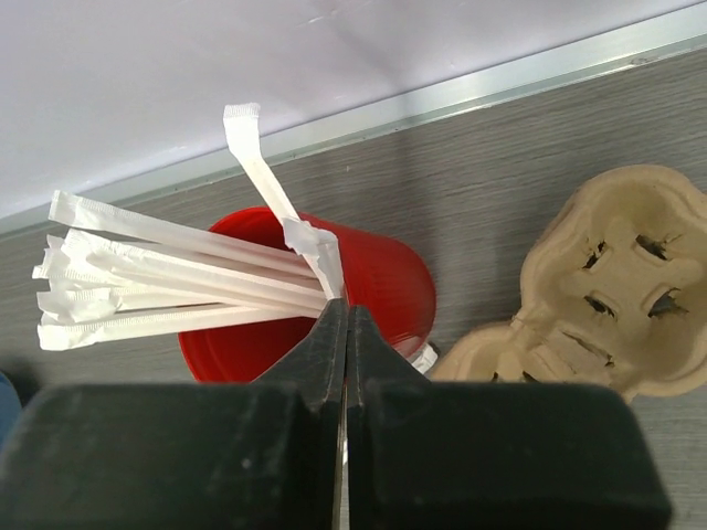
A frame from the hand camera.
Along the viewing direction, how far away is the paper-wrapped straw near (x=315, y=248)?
157 millimeters
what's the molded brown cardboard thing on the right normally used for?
it's normally used for carrying several drinks at once.
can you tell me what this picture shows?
a dark gripper is holding a white paper-wrapped item over a red cup of similar ones, with a brown cardboard drink carrier to the right on a gray wood-look surface.
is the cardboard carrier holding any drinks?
no, it looks empty
